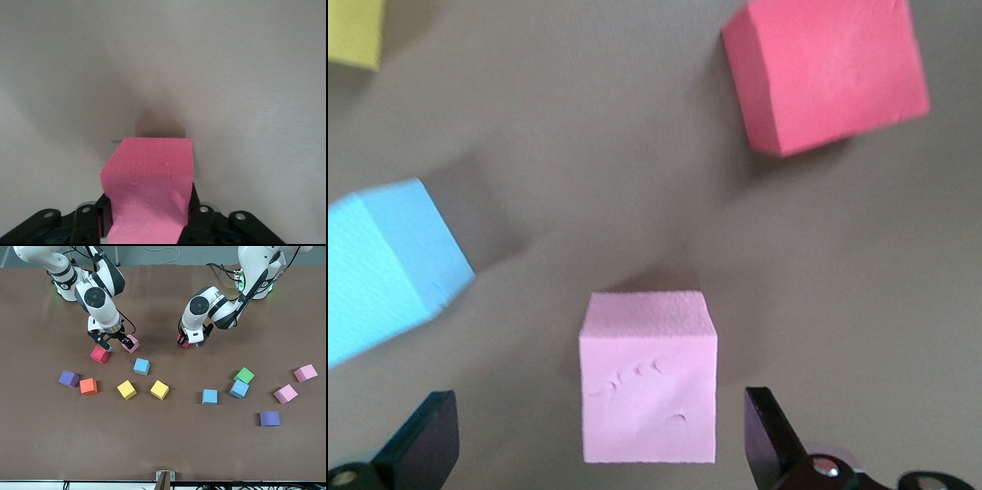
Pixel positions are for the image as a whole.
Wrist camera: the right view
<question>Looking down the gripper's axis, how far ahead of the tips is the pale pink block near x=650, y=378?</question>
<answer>1.7 in</answer>
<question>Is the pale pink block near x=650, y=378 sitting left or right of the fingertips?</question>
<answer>right</answer>
